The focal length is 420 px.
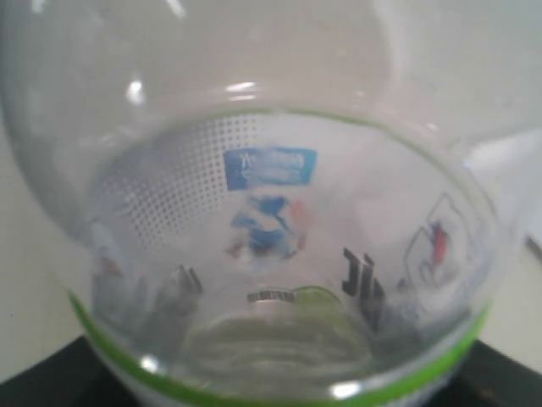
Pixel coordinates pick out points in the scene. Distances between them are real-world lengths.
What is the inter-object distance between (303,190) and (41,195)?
0.558ft

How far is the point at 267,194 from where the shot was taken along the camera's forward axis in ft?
0.928

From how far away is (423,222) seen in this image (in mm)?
275

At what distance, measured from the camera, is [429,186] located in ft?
0.985

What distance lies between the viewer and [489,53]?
41.1 cm

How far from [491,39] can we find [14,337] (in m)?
0.451

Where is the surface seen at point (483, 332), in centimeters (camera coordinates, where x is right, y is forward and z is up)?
(11.2, 22.0, -7.6)

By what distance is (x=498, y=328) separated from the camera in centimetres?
22.1

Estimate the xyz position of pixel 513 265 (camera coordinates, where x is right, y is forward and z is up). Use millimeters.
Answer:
(147, 254, -48)

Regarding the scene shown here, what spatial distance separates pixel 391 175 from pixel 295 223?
8.8cm

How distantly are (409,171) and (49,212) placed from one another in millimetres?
246

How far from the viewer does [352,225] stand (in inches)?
10.56

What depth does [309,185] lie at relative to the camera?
0.293 meters

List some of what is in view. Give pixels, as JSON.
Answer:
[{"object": "bottle", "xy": [279, 254]}]

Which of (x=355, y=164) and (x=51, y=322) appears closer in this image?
(x=51, y=322)

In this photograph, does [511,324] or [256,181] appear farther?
[256,181]

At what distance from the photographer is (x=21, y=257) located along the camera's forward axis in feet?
0.765

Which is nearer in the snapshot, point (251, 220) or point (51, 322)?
point (51, 322)
